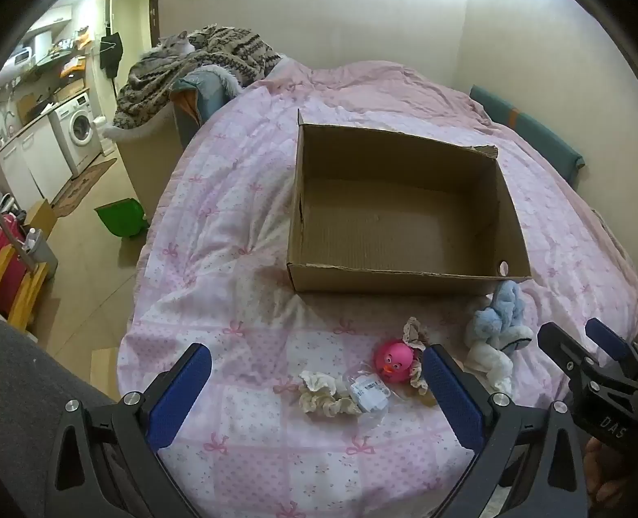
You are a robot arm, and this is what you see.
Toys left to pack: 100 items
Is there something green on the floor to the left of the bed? Yes, there is.
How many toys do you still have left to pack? I have 100 items left to pack.
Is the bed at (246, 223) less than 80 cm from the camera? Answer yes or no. yes
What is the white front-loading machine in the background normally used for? Washing clothes.
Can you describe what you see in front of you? An open, empty cardboard box sits on a bed with a pink and white patterned cover, with a few small toys in front of it, gripper jaws at the bottom edge and a kitchen area with a washing machine in the background.
